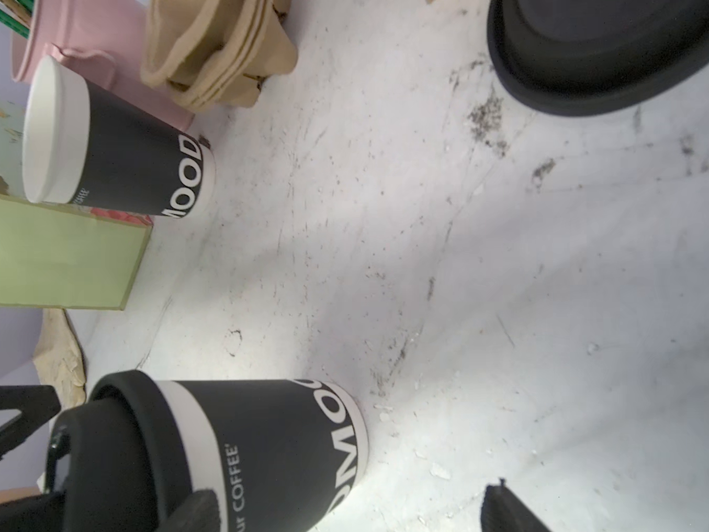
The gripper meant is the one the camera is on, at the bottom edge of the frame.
From the lens, the black lid at (584, 57) is about 121 millimeters away.
The in-plane displacement between the gripper axis and the black lid at (584, 57) amounts to 84 millimeters to the right and 104 millimeters up.
From the hand's current position, the cup at (102, 155) is to the left.
